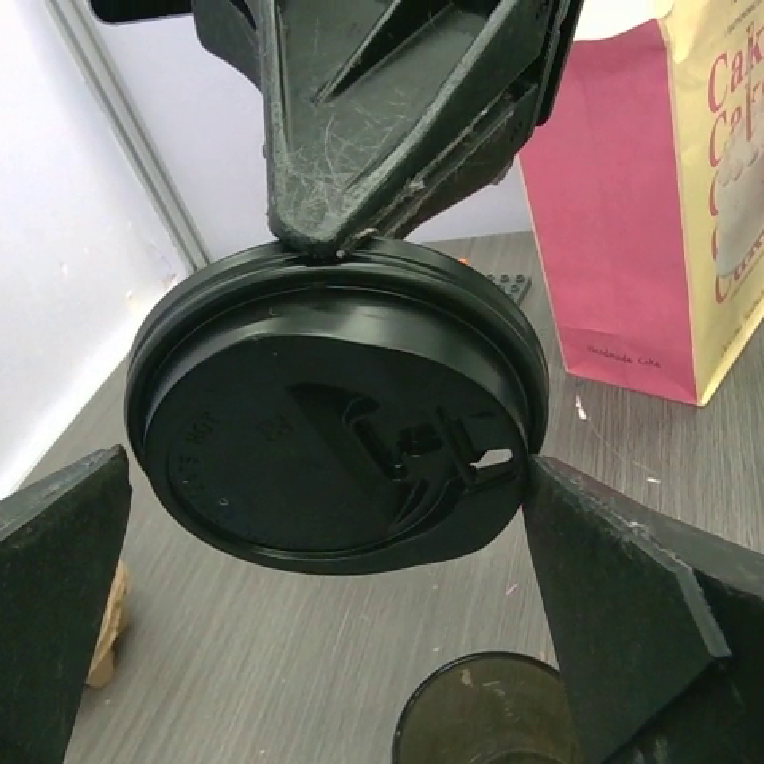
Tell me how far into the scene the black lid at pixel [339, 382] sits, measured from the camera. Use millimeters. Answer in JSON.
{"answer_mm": 121}
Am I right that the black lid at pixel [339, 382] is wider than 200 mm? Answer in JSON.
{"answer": false}
